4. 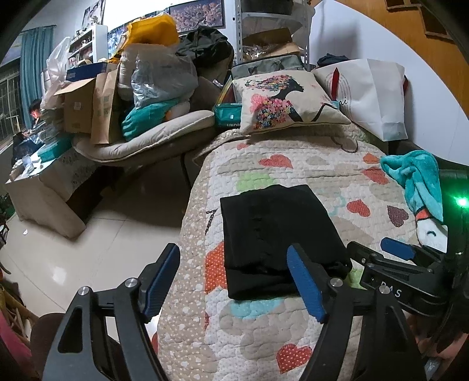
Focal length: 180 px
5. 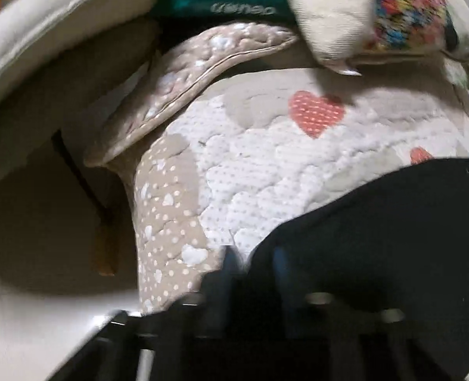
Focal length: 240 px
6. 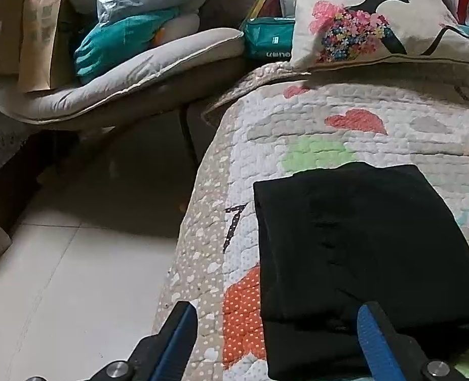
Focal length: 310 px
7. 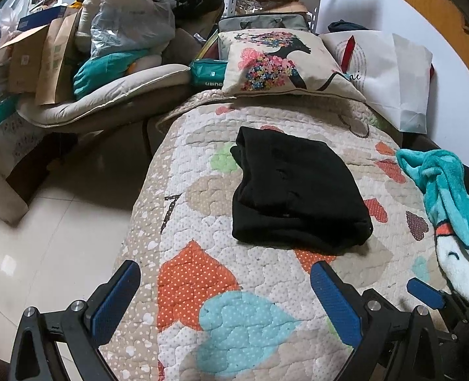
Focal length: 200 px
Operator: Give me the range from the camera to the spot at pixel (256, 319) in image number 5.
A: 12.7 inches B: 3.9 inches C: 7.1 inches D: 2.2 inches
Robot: B
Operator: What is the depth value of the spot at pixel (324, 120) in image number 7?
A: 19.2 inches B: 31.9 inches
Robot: A
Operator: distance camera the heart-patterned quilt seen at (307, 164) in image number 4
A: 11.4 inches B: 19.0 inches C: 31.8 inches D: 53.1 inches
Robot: B
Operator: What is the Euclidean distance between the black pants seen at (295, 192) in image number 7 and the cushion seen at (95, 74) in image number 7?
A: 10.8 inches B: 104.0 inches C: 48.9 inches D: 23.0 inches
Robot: D
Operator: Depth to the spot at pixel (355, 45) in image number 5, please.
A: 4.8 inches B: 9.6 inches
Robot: A
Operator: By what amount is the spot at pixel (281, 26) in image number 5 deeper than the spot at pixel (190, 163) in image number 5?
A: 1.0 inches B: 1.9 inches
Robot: A
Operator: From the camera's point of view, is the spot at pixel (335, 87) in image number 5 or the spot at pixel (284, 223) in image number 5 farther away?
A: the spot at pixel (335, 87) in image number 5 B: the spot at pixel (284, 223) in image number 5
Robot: A
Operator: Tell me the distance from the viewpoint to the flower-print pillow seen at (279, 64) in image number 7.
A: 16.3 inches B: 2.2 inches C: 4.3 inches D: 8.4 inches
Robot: A
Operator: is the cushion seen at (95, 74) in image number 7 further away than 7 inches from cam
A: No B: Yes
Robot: B
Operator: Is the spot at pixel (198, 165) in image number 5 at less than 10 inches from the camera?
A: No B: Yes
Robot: B
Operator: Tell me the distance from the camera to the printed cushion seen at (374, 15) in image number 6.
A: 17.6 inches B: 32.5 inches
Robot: A
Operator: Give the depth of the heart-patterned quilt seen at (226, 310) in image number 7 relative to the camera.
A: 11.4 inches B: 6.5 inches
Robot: B
